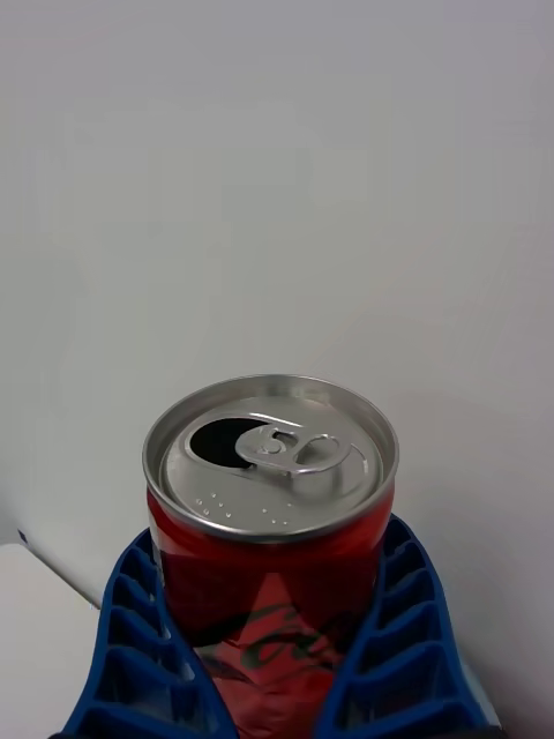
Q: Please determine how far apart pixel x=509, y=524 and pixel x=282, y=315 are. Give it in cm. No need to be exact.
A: About 13 centimeters.
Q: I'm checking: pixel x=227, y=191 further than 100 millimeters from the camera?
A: yes
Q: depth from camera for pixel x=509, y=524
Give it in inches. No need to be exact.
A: It's roughly 7 inches from the lens.
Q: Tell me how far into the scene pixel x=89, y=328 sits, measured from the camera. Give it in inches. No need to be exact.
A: That's 13 inches.
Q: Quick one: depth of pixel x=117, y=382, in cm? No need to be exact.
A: Pixel x=117, y=382 sits about 33 centimeters away.
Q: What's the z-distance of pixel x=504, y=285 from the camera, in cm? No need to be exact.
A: Depth: 15 centimeters.
